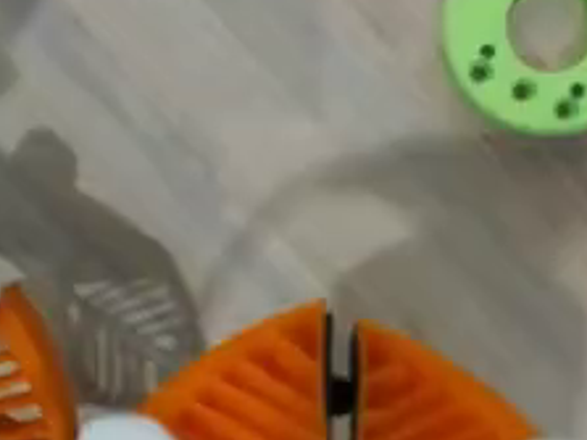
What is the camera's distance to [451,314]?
1.391ft

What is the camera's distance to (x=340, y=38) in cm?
42.1

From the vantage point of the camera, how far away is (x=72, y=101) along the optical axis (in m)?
0.43

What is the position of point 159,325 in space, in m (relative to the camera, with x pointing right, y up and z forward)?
(-0.061, -0.048, 0.438)

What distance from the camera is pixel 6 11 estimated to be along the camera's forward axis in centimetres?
43.4

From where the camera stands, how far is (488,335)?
1.387 feet

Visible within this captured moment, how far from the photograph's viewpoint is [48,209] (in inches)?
17.28

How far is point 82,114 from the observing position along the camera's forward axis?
1.425 feet

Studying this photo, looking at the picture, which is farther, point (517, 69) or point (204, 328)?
point (204, 328)

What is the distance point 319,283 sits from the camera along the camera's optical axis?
42.9 centimetres

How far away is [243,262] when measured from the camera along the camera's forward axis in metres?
0.43

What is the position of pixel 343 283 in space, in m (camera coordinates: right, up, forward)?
(0.022, -0.028, 0.428)

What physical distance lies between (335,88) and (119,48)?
96 millimetres

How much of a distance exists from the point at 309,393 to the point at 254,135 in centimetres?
26.4

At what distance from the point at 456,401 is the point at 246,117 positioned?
0.27 m

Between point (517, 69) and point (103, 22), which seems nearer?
point (517, 69)

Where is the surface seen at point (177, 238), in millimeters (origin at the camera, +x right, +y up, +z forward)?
(-52, -9, 434)

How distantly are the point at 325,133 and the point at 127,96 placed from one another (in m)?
0.09

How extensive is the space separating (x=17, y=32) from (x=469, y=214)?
21.4cm

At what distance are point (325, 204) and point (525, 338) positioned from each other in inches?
4.20
